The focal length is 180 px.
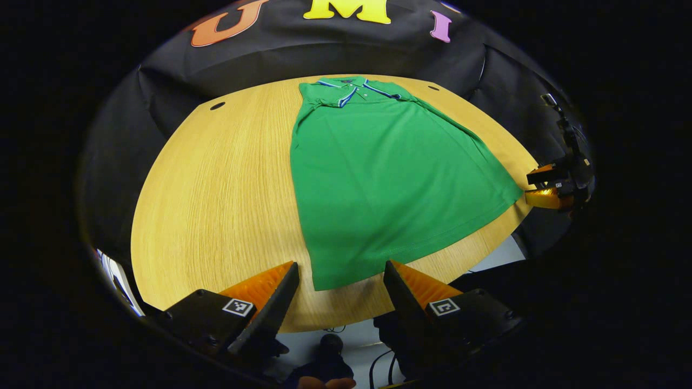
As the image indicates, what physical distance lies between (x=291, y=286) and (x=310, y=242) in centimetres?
5.4

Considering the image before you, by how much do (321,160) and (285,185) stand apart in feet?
0.197

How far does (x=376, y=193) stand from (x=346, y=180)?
0.039m

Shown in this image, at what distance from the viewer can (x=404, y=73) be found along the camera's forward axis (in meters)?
0.551

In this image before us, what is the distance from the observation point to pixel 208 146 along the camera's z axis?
0.796 feet

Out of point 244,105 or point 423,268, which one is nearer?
point 423,268

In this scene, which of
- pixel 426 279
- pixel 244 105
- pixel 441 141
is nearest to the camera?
pixel 426 279

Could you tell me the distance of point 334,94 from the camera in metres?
0.341

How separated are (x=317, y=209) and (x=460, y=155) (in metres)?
0.254

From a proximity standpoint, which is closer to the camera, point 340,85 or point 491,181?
point 491,181

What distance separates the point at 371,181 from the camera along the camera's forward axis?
201 millimetres

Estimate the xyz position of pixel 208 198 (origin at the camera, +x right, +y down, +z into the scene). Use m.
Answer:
(-0.183, 0.000, 0.180)

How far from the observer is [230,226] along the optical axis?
162 millimetres

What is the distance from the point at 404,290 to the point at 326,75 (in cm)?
72.4

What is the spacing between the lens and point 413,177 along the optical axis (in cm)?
20.8

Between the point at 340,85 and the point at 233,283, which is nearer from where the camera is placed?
the point at 233,283

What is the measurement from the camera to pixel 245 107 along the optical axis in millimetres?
334

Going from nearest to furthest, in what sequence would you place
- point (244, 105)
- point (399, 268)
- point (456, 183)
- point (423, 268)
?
point (399, 268) → point (423, 268) → point (456, 183) → point (244, 105)

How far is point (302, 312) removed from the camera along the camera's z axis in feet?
0.396

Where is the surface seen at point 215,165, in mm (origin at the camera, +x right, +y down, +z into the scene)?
(-203, -60, 214)

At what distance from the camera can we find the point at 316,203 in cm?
18.2

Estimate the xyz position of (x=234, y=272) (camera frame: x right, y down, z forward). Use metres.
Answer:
(-0.111, 0.084, 0.135)
